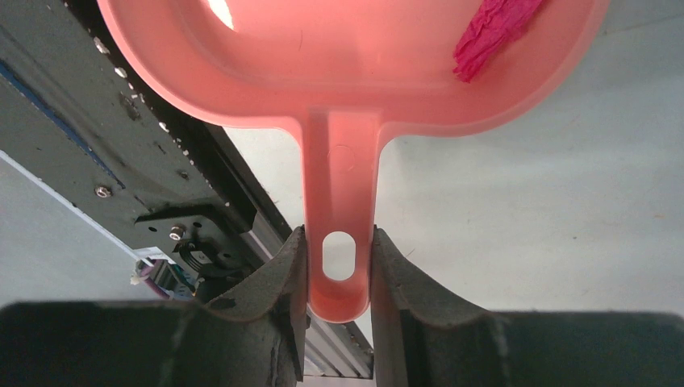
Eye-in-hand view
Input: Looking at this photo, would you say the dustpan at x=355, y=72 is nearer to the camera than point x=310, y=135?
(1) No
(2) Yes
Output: (1)
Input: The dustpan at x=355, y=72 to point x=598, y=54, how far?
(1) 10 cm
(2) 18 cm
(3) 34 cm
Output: (1)
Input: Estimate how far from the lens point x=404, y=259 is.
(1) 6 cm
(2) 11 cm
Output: (2)
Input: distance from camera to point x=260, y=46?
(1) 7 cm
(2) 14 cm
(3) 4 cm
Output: (2)
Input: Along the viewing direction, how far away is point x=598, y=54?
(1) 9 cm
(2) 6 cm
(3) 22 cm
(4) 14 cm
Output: (4)
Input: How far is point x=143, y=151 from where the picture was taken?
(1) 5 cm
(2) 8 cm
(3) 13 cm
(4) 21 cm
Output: (4)
